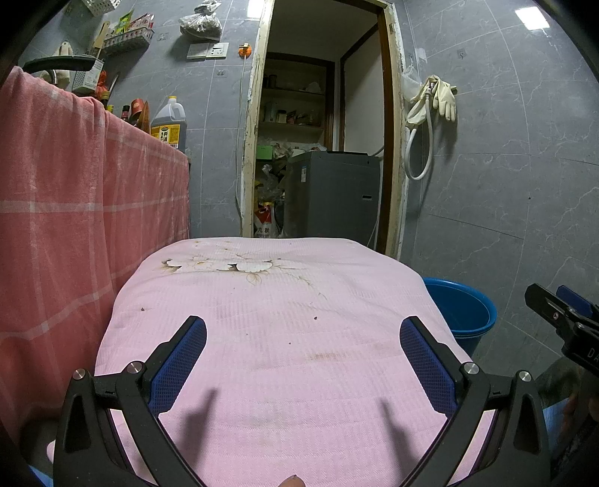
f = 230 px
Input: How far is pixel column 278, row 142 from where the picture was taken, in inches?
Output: Pixel column 278, row 142 is at a depth of 79.7 in.
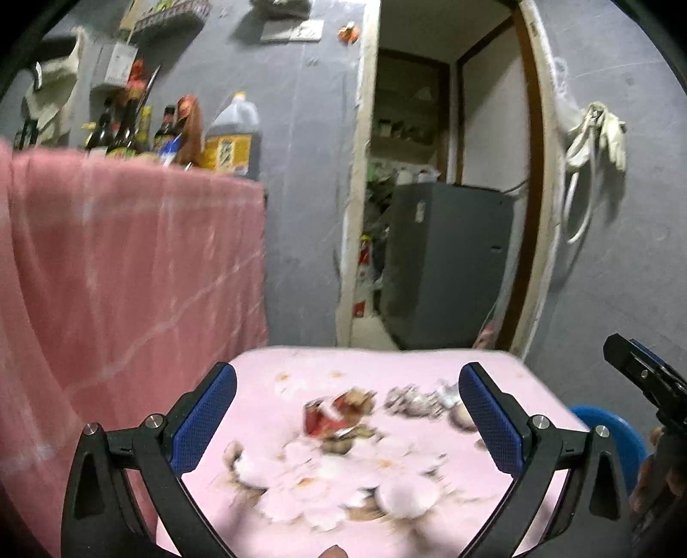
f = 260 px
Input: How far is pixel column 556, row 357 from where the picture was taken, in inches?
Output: Pixel column 556, row 357 is at a depth of 30.3 in.
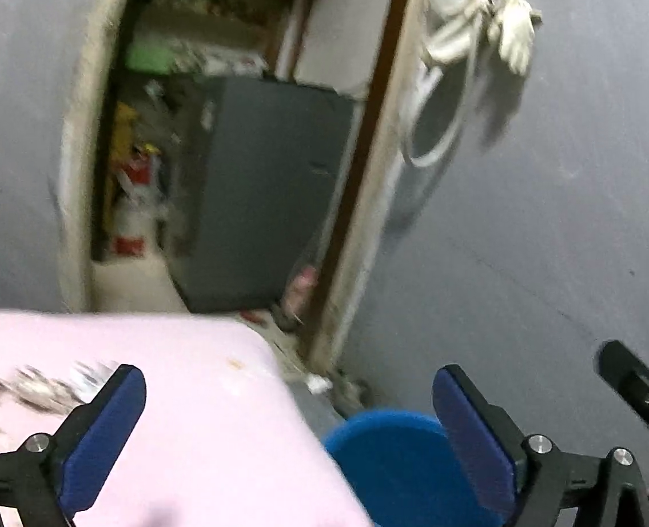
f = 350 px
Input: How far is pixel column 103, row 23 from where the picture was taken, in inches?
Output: Pixel column 103, row 23 is at a depth of 16.9 in.
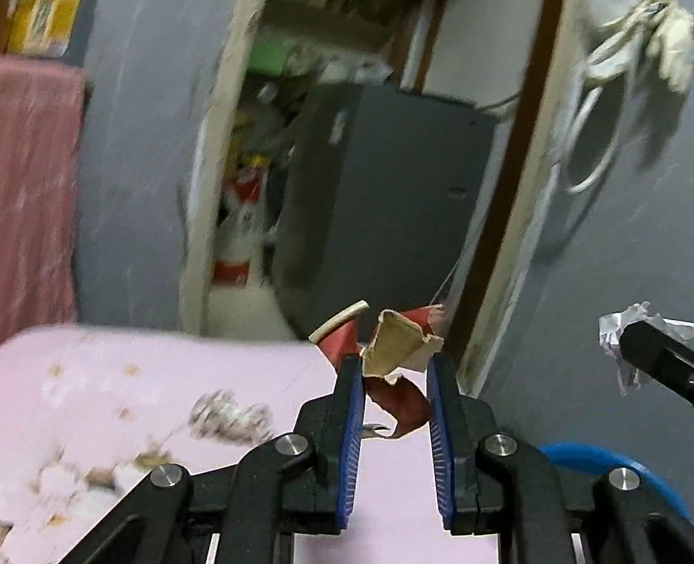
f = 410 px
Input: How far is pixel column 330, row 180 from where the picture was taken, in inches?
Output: Pixel column 330, row 180 is at a depth of 45.7 in.
